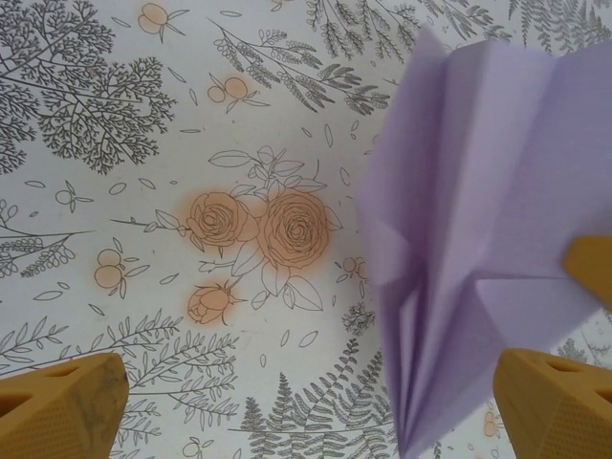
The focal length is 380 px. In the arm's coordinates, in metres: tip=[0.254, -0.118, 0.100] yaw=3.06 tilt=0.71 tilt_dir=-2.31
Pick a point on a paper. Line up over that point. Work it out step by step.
Paper: pixel (479, 191)
Going straight down, the gripper lands at: (216, 323)
Gap right in the image ≈ 0.093 m
Gap up in the image ≈ 0.056 m
Image right, in the arm's axes = (cos(yaw), sin(yaw)) = (cos(3.06), sin(3.06)) = (-0.997, 0.082)
Image up, in the arm's axes = (-sin(yaw), cos(yaw)) = (-0.082, -0.997)
Move = gap right * image right + gap up * image up = 0.093 * (-0.997, 0.082) + 0.056 * (-0.082, -0.997) = (-0.097, -0.048) m
New position = tip + move = (0.254, -0.118) + (-0.097, -0.048) = (0.157, -0.166) m
Length of the move = sqrt((-0.097)^2 + (-0.048)^2) = 0.108 m
Already lined up (within 0.02 m)? 0.108 >= 0.02, so no
